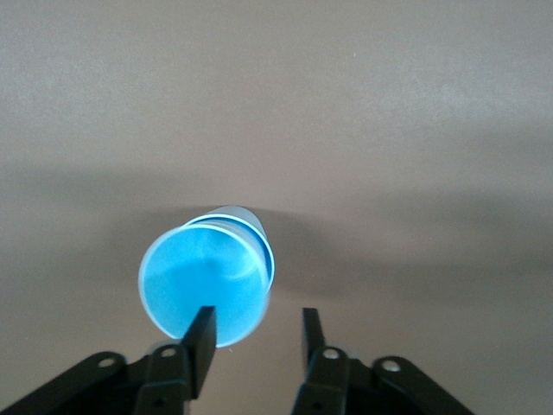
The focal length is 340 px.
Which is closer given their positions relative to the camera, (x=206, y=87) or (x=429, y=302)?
(x=206, y=87)

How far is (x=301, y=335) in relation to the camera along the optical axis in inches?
13.12

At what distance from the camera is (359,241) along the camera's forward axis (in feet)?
1.03

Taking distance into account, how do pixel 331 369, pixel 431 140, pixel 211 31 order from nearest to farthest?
pixel 331 369 < pixel 211 31 < pixel 431 140

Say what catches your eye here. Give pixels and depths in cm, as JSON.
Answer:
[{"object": "cup", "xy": [204, 282], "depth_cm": 27.4}]

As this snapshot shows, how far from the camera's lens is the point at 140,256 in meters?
0.32

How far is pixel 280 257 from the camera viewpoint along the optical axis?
1.036 ft

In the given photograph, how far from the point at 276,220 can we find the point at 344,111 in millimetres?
113

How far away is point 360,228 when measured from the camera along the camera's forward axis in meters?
0.31

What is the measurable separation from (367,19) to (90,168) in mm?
270

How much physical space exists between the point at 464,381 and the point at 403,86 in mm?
303

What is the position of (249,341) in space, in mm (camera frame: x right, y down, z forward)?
(-30, 131, 334)

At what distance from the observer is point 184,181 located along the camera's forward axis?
0.30 metres

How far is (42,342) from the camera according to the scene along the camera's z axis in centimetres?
33.3

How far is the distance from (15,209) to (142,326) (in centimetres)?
15.9

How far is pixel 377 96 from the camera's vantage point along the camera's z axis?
0.939 feet

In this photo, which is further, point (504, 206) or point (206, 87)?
point (504, 206)

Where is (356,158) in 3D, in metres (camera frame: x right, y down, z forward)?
(0.068, -0.047, 0.297)
